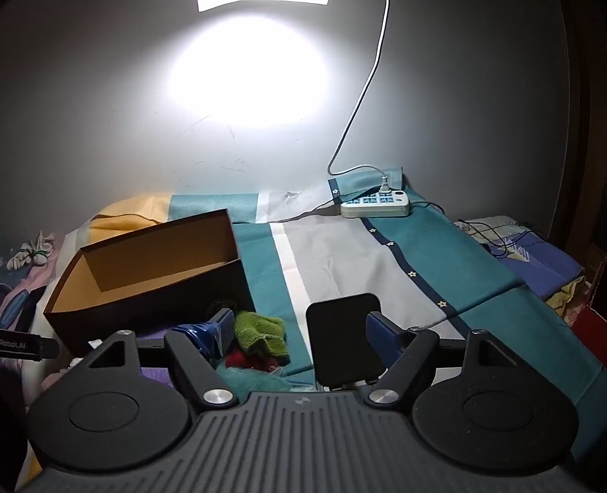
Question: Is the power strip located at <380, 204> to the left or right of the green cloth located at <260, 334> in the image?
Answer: Right.

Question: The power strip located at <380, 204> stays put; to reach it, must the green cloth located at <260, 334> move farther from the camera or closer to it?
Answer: Farther.

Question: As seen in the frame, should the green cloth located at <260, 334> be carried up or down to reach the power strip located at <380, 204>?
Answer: Up.

